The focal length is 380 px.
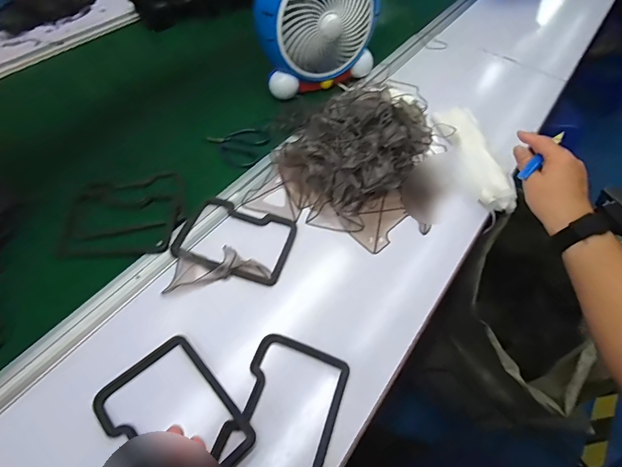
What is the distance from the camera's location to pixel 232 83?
0.908 meters

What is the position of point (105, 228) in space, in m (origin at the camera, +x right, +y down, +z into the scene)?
(-0.278, -0.008, 0.532)

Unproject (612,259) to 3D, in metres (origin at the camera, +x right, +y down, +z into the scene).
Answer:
(0.325, 0.028, 0.401)

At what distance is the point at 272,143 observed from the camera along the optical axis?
64.5cm

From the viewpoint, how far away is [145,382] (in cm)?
44.4

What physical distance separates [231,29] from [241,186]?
486 millimetres

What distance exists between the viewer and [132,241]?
0.521 metres

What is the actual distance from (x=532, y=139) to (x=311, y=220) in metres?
0.319

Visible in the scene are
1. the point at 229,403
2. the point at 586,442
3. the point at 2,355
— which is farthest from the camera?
the point at 586,442

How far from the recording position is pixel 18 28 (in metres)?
0.798

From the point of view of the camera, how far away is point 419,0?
52.26 inches

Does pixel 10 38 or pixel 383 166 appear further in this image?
pixel 10 38

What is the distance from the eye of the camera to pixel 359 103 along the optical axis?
62.7cm

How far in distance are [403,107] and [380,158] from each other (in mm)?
134

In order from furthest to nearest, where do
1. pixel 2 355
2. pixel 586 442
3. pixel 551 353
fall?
pixel 586 442, pixel 551 353, pixel 2 355

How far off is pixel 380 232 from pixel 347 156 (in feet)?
0.425

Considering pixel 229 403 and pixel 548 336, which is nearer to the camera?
pixel 229 403

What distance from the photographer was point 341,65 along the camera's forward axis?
70.4 centimetres

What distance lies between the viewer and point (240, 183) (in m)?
0.590

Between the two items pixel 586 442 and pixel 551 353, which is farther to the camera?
pixel 586 442

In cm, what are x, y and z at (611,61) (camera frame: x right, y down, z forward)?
(133.6, -76.8, 162.2)

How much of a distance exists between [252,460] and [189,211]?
325 millimetres

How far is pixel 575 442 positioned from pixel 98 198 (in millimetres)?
1284
